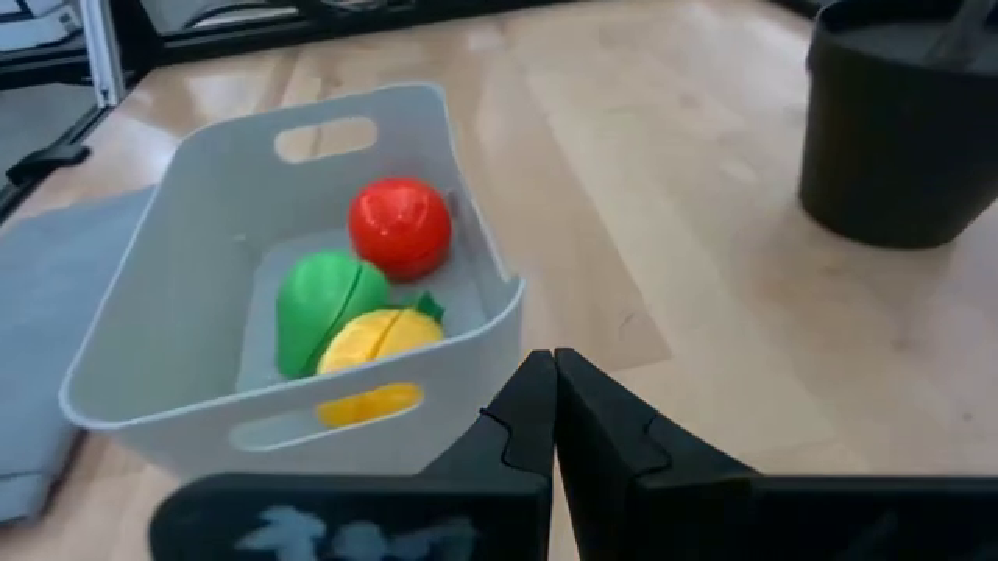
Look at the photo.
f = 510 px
**Question:** Tell me the distance from the viewpoint to the red fruit @ (399,217). (in m) No need to be exact. Digits only.
**Answer:** 0.24

**Question:** Determine the physical width of the red fruit @ (399,217). (in m) No need to be exact. Digits only.
**Answer:** 0.05

